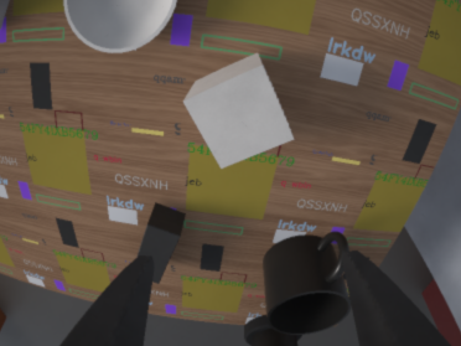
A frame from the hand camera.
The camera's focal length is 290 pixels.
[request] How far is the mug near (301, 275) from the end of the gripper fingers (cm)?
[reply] 17.8 centimetres
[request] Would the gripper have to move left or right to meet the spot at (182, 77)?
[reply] left
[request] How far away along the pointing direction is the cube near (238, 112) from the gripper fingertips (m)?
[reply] 0.102 metres
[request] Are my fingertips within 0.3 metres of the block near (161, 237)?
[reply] yes
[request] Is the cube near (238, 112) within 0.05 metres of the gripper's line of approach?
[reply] yes
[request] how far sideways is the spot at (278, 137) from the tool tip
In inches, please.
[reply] right: 0.9 inches
